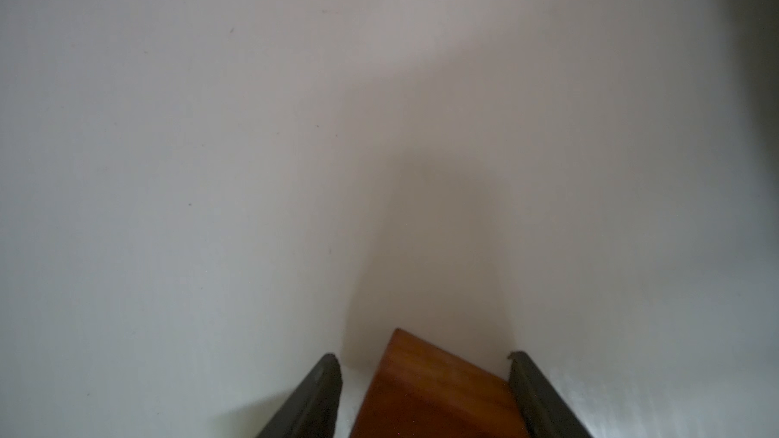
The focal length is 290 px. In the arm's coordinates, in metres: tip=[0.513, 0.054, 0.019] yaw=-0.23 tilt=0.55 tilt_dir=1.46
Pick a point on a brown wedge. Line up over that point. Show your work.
Brown wedge: pixel (429, 401)
Going straight down, the gripper lands at: (421, 371)
Error right in the image ≈ 0.004 m
Error up in the image ≈ 0.002 m
Image right, in the arm's axes = (cos(yaw), sin(yaw)) = (cos(-0.23), sin(-0.23)) = (0.974, -0.228)
Image up, in the arm's axes = (-sin(yaw), cos(yaw)) = (0.228, 0.974)
Move = error right × image right + error up × image up = 0.004 × (0.974, -0.228) + 0.002 × (0.228, 0.974) = (0.004, 0.001) m
Goal = tip + move = (0.513, 0.054) + (0.004, 0.001) = (0.517, 0.055) m
Length of the move = √(0.004² + 0.001²) = 0.004 m
Lined up before moving (within 0.02 m)? 0.004 < 0.02, so yes
